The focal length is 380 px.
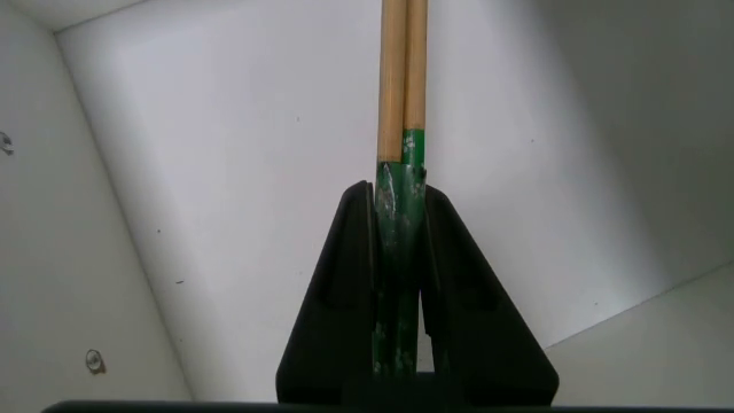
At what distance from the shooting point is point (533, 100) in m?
0.22

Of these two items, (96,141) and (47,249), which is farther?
(96,141)

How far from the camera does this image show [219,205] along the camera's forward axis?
213 millimetres

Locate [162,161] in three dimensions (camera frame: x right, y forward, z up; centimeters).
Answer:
(-11.8, 21.7, 2.5)

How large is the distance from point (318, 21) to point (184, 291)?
0.18 metres

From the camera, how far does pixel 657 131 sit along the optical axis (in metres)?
0.22

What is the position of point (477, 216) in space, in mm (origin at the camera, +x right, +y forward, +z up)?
(65, 214, -7)

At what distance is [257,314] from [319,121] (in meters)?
0.12

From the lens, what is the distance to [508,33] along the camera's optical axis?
8.95 inches

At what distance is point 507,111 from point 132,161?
223mm

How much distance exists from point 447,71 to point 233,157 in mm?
137

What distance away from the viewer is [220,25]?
22.7cm

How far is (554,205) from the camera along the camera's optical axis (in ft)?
0.70

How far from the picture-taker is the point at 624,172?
0.702 ft

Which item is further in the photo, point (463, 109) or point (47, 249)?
point (463, 109)

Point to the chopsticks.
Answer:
(400, 69)

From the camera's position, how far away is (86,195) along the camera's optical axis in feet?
0.64
